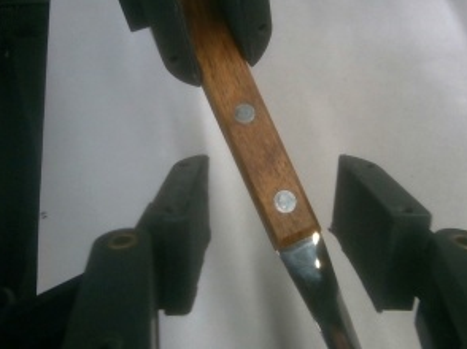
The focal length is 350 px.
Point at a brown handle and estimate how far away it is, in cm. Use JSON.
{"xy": [231, 89], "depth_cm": 9.6}
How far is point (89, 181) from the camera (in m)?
0.149
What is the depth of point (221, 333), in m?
0.134
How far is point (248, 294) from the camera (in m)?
0.139
